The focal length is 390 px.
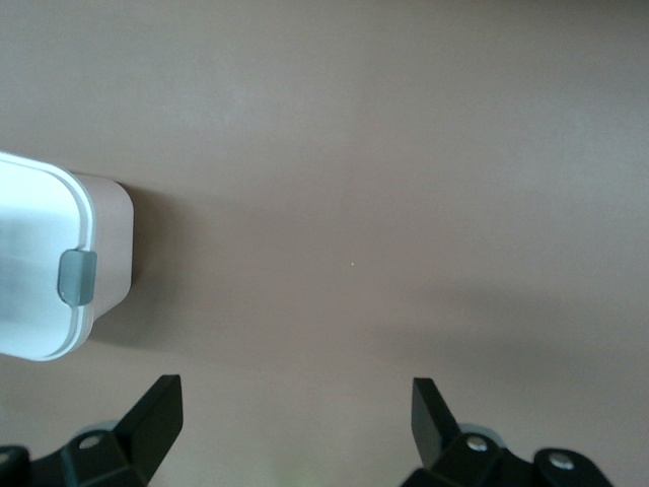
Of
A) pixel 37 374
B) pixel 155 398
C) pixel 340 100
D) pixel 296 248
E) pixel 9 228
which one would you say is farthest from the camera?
pixel 37 374

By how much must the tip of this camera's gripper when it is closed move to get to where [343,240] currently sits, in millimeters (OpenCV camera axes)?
(34, -66, 409)

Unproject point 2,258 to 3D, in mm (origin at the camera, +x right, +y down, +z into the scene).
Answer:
(-375, 15, 450)

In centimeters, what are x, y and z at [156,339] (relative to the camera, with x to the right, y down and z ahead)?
(-27.3, 15.1, 62.5)

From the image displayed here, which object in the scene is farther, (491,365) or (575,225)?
(491,365)

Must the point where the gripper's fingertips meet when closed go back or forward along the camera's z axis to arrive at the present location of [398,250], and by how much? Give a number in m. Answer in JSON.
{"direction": "forward", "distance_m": 0.405}

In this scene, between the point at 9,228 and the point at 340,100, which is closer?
the point at 9,228

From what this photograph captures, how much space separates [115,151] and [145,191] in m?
0.07

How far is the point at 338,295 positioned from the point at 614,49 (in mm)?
490

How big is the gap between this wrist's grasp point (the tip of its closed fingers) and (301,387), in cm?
48.6

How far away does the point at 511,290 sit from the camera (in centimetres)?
56.7

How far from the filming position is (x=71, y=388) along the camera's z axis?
0.65 metres

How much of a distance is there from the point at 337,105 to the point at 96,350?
1.786 ft

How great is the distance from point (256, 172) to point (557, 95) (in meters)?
0.42

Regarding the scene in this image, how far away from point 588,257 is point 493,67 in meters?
0.29

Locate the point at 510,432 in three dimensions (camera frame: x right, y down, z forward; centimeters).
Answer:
(28.6, 29.2, 60.6)

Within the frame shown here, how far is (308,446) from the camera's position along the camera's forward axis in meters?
0.64

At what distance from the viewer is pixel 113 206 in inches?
20.35

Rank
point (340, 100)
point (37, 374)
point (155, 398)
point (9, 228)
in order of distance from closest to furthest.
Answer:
point (155, 398) → point (9, 228) → point (340, 100) → point (37, 374)

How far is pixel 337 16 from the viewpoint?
52.0 centimetres

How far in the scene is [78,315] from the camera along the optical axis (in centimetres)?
46.4

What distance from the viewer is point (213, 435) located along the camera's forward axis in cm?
64.9

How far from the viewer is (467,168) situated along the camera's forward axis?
542 millimetres

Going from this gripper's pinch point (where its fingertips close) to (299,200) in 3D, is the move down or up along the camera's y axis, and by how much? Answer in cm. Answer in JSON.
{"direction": "up", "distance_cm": 12.4}

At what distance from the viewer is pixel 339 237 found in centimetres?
57.3

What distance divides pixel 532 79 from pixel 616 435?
1.779 feet
